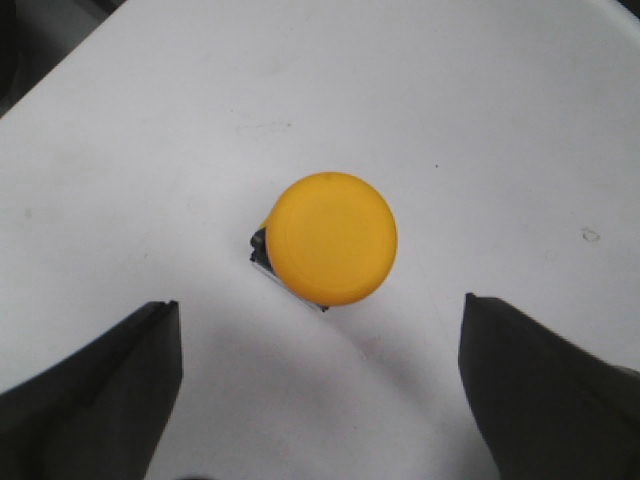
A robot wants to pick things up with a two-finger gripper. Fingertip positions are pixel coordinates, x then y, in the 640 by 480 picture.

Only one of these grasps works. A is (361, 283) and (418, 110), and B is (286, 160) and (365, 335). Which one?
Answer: B

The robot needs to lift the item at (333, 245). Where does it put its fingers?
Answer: [[264, 176], [375, 319]]

